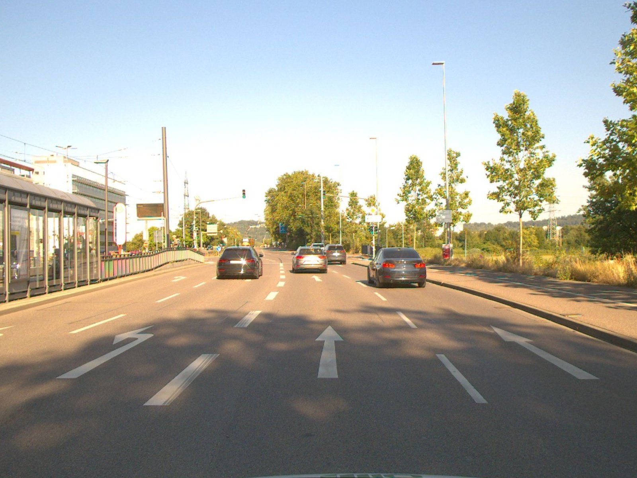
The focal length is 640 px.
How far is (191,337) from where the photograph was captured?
36.0ft

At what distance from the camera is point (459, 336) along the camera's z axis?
35.8 ft

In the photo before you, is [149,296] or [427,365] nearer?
[427,365]

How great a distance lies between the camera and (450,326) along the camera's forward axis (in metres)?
12.2

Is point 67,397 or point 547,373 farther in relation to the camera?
point 547,373

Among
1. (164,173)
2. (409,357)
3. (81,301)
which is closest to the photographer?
(409,357)

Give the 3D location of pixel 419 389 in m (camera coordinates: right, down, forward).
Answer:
(1.09, 1.55, 6.94)

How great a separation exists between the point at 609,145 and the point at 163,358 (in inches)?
628

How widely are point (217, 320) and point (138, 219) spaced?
28192mm

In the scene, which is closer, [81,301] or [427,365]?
[427,365]

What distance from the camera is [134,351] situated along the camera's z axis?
9732 mm

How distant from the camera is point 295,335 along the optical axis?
36.1 feet

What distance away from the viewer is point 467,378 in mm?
7561

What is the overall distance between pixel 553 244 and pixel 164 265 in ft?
93.8

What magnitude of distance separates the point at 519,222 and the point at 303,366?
80.8ft

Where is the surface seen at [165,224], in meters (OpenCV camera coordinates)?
(-9.39, -0.86, 39.89)

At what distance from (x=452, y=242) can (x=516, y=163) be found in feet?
34.5

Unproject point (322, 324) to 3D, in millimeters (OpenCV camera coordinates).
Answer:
(82, 1598, 12604)

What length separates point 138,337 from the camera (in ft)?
35.8

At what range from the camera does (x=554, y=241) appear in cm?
4753

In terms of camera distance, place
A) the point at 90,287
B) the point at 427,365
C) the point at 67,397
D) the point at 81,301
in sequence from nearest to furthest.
1. the point at 67,397
2. the point at 427,365
3. the point at 81,301
4. the point at 90,287

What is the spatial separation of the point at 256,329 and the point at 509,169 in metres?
22.9

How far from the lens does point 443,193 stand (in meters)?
44.4
